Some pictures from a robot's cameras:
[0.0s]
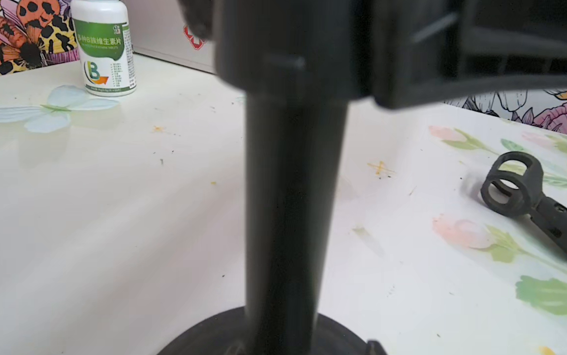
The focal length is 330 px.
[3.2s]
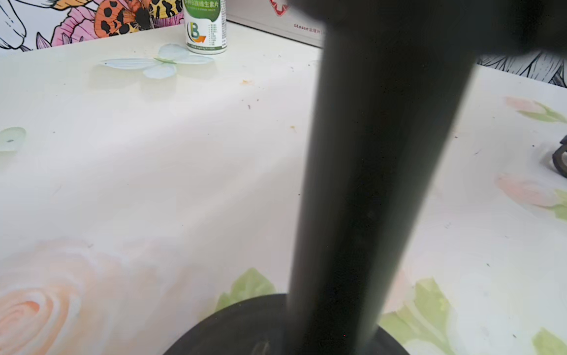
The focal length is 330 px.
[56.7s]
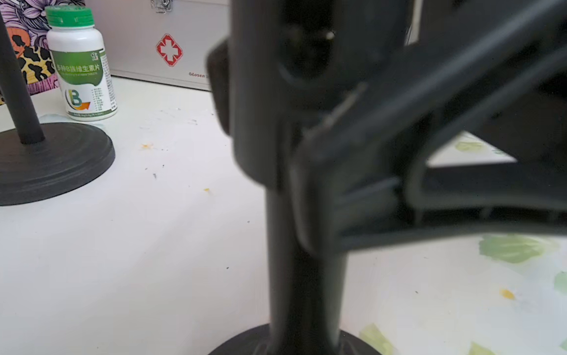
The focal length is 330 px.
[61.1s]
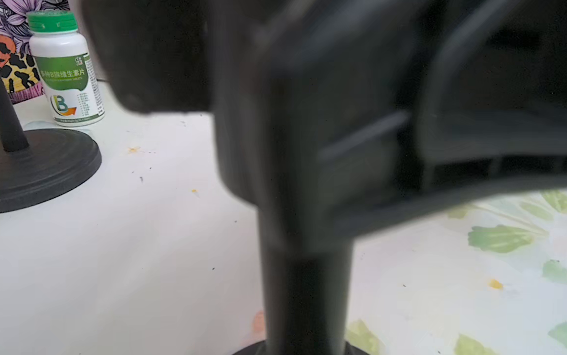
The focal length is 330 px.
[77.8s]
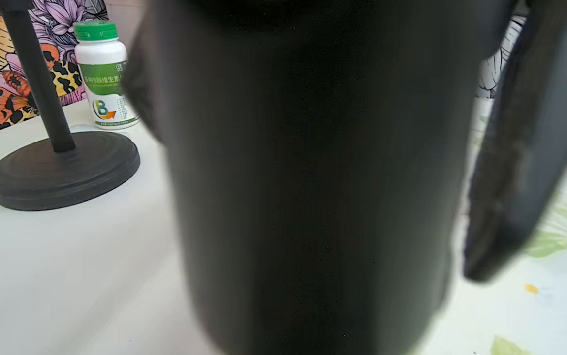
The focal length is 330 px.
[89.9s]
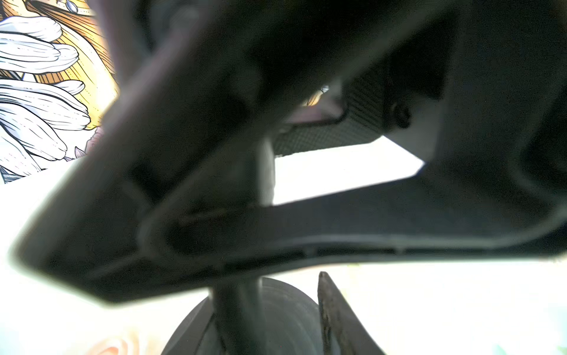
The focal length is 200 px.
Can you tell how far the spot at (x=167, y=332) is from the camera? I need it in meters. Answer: 0.135 m
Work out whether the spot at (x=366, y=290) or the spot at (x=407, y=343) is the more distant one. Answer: the spot at (x=366, y=290)
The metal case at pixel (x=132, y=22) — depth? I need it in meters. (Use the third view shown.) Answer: 0.487 m
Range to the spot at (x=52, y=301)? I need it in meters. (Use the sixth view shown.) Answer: 0.150 m
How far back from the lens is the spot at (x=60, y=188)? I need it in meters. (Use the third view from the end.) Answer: 0.284 m
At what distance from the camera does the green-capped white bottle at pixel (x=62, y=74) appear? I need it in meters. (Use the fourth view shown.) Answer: 0.367 m
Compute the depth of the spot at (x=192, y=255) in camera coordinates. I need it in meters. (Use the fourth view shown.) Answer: 0.227 m
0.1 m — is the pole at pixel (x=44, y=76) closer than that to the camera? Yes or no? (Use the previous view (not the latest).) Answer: no
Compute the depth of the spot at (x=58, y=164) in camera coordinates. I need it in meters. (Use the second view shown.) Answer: 0.234 m
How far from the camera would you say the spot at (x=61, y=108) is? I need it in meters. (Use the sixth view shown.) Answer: 0.343 m
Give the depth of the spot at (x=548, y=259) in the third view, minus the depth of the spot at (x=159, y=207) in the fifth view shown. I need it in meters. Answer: -0.058 m
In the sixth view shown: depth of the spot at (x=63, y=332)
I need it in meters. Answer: 0.133 m
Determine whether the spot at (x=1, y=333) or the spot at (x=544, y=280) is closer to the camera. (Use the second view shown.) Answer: the spot at (x=1, y=333)
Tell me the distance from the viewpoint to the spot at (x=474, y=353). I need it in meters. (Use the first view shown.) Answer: 0.158 m
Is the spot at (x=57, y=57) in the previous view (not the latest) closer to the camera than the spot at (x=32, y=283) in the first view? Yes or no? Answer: no
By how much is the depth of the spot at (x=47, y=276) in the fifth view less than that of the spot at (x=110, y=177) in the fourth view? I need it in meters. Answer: 0.087 m
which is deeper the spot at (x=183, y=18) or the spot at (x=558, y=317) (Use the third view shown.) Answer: the spot at (x=183, y=18)
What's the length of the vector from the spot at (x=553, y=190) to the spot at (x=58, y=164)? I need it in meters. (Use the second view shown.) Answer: 0.358 m
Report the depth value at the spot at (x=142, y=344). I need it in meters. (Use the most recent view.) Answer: 0.129 m
